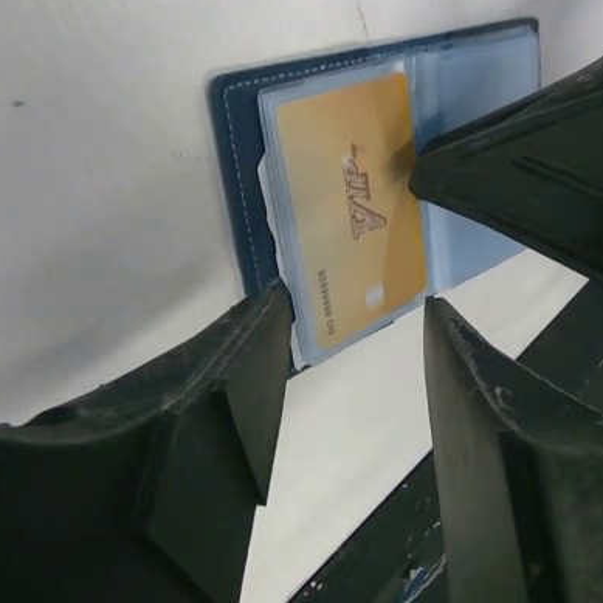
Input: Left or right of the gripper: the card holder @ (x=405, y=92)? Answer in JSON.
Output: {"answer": "right"}
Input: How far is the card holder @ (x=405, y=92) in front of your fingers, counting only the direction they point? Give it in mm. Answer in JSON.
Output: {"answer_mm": 92}
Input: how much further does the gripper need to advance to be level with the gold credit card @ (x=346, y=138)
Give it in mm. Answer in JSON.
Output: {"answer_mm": 68}
